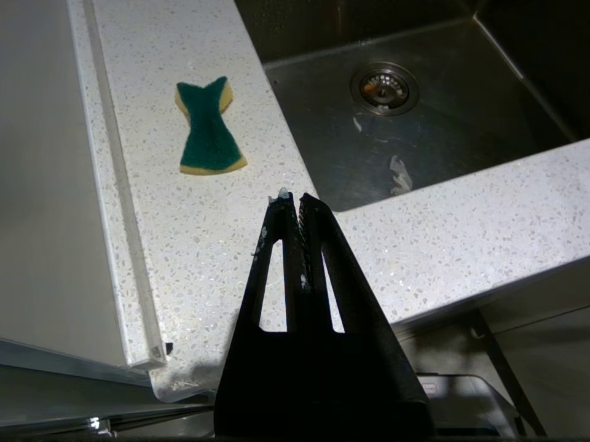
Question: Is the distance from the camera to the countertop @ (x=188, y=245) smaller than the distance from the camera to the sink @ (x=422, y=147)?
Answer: Yes.

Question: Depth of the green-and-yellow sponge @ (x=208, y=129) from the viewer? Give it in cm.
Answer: 36.6 cm.

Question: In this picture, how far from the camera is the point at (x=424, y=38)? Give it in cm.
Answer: 71.4 cm.

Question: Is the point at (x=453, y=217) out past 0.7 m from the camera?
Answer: No.

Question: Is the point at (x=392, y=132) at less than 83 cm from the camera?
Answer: Yes.

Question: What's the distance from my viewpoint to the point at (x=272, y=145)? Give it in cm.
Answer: 36.6 cm.

